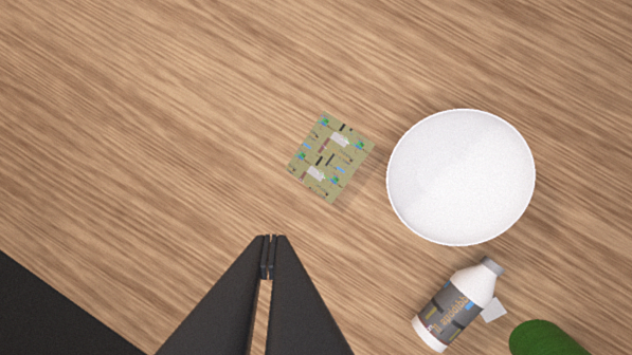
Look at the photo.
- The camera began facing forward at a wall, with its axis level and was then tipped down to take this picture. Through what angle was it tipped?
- 82°
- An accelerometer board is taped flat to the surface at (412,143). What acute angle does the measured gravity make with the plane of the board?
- 45°
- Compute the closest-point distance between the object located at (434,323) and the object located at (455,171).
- 5cm
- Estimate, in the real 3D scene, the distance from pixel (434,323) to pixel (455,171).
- 23cm
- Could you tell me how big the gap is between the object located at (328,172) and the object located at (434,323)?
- 21cm
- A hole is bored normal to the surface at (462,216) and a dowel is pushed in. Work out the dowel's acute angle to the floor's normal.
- 41°
